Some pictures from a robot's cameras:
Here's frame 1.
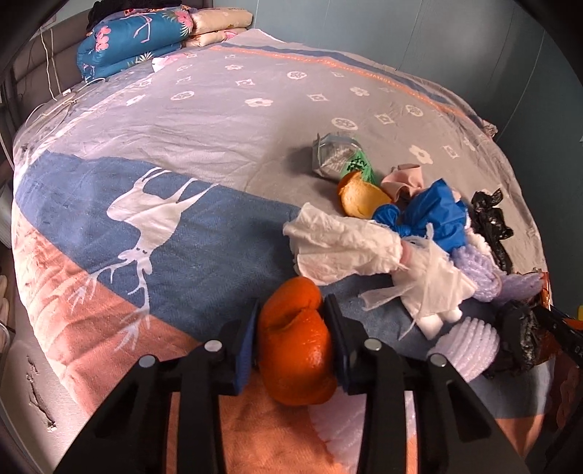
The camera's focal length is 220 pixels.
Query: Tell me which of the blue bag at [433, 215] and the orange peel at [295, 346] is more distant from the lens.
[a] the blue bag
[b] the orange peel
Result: a
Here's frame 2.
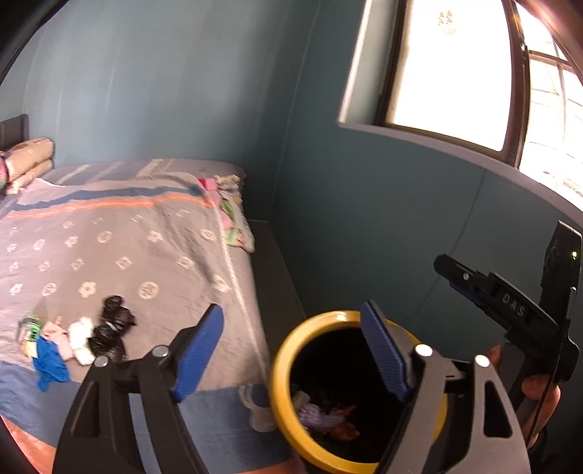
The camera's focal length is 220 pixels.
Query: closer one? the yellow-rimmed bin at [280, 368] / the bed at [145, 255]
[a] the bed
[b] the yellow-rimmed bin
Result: b
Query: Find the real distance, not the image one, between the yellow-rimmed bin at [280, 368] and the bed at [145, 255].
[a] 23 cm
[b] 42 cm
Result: b
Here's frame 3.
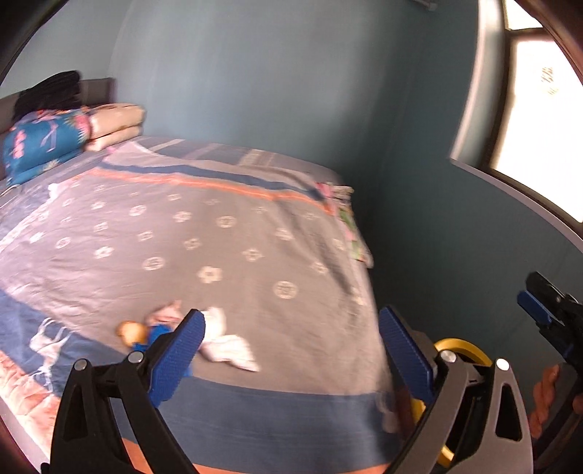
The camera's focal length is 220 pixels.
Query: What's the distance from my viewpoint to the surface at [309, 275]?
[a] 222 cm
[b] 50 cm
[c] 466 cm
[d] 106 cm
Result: b
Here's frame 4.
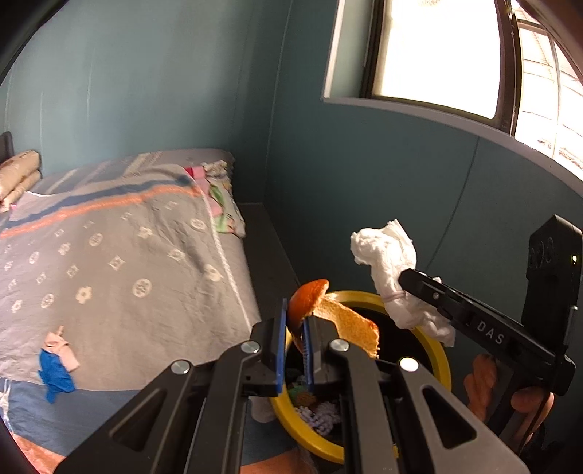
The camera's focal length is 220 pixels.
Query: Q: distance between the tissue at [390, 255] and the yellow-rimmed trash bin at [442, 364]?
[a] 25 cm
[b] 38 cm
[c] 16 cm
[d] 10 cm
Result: a
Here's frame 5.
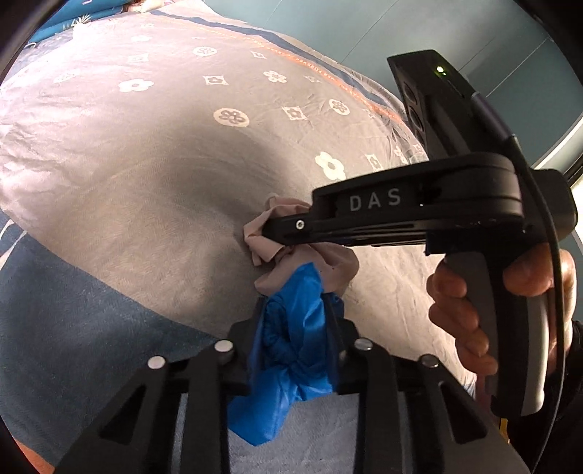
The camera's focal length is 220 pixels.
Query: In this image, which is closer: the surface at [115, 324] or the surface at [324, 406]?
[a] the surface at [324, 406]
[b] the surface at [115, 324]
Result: b
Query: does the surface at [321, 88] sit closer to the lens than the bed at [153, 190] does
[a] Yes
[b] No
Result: b
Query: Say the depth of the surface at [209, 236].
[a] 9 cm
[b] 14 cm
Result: b
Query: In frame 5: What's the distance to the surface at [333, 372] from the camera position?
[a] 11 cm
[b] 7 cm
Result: b
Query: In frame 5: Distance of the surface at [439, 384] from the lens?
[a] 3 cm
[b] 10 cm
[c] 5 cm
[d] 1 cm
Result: c
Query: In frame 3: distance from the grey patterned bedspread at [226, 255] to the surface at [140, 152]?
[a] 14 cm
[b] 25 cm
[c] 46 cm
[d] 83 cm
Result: d
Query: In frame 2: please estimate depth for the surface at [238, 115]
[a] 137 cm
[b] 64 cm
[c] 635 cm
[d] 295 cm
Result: a
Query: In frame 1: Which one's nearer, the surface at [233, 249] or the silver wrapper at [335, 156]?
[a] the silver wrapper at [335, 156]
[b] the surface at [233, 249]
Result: b
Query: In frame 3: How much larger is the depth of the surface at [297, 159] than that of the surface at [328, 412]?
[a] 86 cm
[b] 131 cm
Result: b
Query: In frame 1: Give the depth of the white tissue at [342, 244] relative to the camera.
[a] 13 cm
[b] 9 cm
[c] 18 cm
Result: a
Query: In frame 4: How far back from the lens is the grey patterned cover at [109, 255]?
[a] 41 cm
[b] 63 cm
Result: a
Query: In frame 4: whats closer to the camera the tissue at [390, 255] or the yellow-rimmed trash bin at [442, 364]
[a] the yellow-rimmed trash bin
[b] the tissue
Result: b
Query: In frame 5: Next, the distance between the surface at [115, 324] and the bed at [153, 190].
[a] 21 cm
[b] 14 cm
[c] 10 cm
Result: c
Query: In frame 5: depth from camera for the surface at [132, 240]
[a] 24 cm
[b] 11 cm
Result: b
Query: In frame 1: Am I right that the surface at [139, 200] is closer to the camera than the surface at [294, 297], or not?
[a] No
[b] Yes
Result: a
